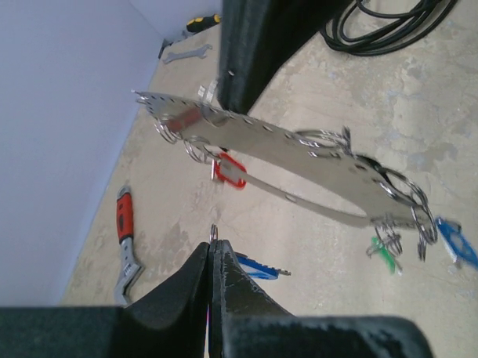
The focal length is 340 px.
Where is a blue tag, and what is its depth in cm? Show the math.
Position in the image: (459, 248)
Endpoints: (439, 217), (471, 265)
Apparent size = √((471 − 439)² + (265 − 217)²) = 58 px
Physical size ≈ 5.0 cm
Distance = focal length × physical size / apparent size = 340 × 5.0 / 58 = 29.3 cm
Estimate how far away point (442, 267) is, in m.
0.306
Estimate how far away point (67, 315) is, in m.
0.035
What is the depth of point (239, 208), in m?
0.485
